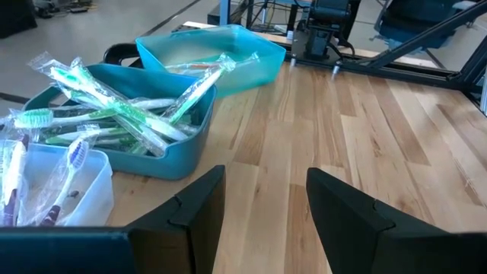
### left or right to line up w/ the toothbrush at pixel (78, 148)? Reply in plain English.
For alignment with the toothbrush at pixel (78, 148), the direction of travel is left.

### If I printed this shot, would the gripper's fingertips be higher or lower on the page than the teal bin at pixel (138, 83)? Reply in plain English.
In the shot, the gripper's fingertips appear lower than the teal bin at pixel (138, 83).

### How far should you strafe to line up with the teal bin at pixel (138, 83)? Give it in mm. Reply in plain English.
Lining my fingers up with the teal bin at pixel (138, 83) takes a sideways move of 172 mm to the left.

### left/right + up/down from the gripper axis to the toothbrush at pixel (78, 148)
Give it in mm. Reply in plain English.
To center the toothbrush at pixel (78, 148) on the tool axis, the gripper moves 174 mm to the left and 36 mm down.

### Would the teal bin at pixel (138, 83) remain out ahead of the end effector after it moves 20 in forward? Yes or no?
No.

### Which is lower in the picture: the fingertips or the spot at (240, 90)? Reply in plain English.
The fingertips are lower in the picture.

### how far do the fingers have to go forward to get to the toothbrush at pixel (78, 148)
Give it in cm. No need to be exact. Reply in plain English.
The forward distance from the fingertips along the gripper's pointing direction to the toothbrush at pixel (78, 148) is 13 cm.

